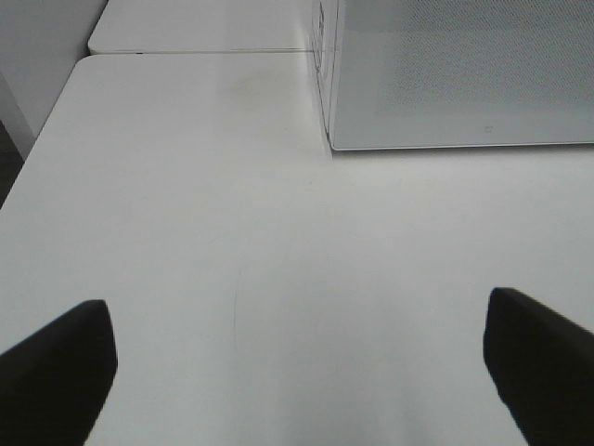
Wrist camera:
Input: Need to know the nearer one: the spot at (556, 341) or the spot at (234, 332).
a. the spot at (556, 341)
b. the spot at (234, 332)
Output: a
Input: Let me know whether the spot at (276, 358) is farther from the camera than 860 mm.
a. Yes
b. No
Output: b
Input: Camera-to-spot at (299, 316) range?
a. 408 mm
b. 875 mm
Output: a
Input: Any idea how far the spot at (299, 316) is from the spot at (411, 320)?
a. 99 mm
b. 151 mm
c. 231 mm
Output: a
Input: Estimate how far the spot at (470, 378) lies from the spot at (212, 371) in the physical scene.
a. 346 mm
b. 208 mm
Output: b
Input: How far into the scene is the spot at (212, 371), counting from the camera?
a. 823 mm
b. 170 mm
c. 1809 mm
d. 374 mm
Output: d
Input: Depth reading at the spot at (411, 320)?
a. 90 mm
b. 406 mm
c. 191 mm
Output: b
